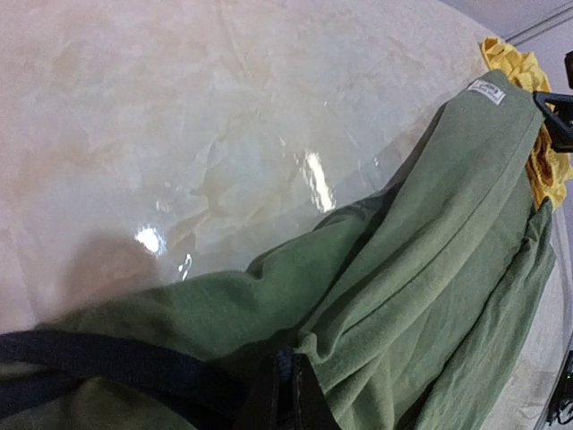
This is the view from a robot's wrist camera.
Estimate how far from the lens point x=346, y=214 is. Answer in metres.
It's roughly 0.160 metres from the lens.
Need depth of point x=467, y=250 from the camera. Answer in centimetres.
Close to 16.8 centimetres.
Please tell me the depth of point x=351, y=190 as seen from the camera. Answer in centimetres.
Around 17.0 centimetres.
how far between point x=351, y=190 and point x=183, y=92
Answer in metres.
Approximately 0.104 metres.
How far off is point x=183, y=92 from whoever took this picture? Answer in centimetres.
About 13.3 centimetres.
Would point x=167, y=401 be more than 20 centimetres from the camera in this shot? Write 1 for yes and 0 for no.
0
